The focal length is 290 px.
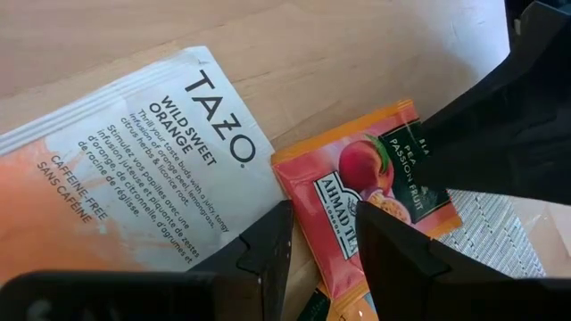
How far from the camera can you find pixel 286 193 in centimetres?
10.6

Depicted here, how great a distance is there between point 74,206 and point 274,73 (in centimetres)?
7.7

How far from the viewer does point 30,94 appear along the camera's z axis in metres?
0.076

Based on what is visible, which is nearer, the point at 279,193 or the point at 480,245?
the point at 279,193

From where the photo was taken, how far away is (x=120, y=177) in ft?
0.273

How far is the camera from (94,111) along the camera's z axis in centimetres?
8.2

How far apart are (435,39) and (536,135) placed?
0.269ft

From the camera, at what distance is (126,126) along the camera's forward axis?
8.5 centimetres

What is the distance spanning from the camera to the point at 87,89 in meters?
0.081

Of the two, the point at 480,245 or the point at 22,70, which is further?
the point at 480,245

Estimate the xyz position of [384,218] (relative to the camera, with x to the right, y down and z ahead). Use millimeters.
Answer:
(30, 17, 88)

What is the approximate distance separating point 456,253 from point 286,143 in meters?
0.065

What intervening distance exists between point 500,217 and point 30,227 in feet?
0.711

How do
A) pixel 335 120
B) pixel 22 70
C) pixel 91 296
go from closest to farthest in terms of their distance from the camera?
pixel 91 296 < pixel 22 70 < pixel 335 120

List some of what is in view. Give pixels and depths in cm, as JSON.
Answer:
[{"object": "peach sachet", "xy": [361, 166], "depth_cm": 11.8}, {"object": "Tazo sachet", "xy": [134, 169], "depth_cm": 8.5}]

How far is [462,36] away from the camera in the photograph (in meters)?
0.170

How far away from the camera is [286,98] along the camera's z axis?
0.111m

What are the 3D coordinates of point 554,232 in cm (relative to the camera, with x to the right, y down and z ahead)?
(18.6, 4.8, 19.9)
